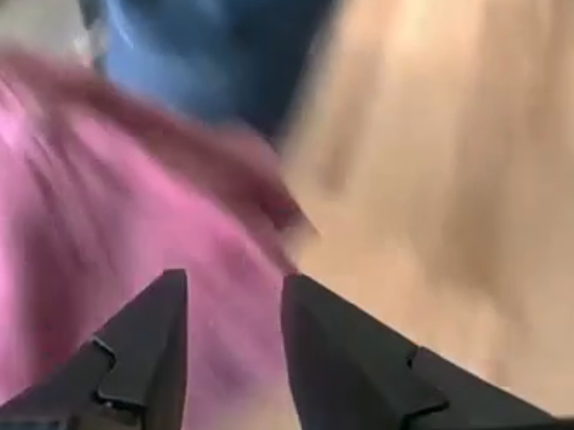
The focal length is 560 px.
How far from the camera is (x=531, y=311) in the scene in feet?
1.025

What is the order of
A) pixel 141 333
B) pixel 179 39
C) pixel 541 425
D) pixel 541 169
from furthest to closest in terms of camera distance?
pixel 541 169
pixel 179 39
pixel 141 333
pixel 541 425

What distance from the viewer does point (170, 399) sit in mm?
76

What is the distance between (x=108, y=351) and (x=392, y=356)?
36 mm

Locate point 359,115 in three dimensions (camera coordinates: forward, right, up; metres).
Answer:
(0.400, 0.048, 0.069)

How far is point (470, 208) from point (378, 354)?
294mm

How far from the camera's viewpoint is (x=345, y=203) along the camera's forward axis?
353mm

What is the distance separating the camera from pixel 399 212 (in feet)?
1.147

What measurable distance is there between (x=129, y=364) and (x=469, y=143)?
353 millimetres

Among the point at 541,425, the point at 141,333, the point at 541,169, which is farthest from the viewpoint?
the point at 541,169

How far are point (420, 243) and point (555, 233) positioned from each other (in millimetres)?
75

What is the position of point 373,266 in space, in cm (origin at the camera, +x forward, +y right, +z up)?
(32.6, 4.7, -2.8)

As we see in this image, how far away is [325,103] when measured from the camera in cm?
40.7

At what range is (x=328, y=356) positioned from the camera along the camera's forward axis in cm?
8.3

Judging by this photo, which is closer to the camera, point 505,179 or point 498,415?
point 498,415

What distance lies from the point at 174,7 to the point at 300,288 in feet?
0.807

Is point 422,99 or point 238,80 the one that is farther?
point 422,99

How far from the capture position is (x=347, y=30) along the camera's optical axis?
1.509 ft

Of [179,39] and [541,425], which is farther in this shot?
[179,39]

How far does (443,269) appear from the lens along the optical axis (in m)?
0.326

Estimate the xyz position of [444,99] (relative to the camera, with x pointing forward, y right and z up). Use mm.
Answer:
(411, 107, 80)

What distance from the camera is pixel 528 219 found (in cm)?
34.9

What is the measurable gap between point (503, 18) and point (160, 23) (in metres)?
0.295
